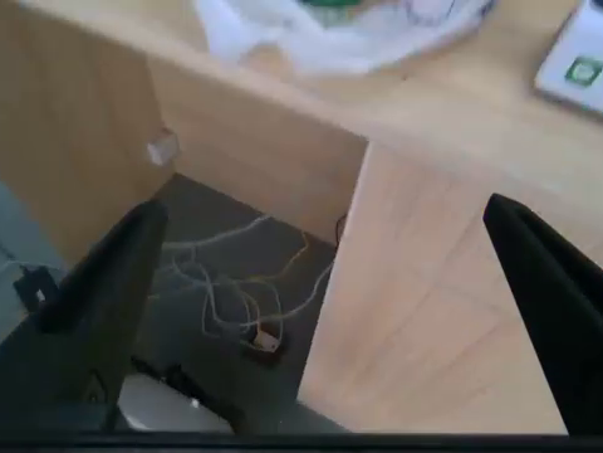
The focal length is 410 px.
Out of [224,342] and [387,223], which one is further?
[224,342]

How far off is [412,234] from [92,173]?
1.076m

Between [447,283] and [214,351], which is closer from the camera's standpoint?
[447,283]

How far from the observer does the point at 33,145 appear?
95.2 centimetres

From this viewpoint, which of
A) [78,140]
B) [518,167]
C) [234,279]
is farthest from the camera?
[234,279]

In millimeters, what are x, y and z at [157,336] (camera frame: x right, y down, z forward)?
(-424, 326, 1227)

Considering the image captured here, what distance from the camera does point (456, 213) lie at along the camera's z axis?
28.6 centimetres

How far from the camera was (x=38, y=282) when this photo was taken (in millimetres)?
1248

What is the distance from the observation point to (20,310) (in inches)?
48.38

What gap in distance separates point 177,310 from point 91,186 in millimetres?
437

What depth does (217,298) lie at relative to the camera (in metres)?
1.276

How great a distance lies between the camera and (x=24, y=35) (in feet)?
2.732

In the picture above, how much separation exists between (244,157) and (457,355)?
3.089 ft

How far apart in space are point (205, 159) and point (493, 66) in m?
1.130

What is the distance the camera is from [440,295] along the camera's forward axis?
37.4 centimetres

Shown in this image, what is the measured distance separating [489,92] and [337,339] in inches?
15.51

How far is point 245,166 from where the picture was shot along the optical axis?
129.0 cm

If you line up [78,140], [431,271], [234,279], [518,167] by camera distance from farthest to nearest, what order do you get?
[234,279], [78,140], [431,271], [518,167]

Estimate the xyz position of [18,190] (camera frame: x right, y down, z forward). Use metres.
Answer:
(-0.664, -0.084, 0.970)

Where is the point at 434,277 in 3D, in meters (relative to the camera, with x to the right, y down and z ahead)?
(0.114, 0.044, 0.358)

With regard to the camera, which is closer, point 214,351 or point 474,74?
point 474,74

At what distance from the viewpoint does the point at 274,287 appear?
1.292 meters

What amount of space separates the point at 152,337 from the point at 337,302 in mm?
909
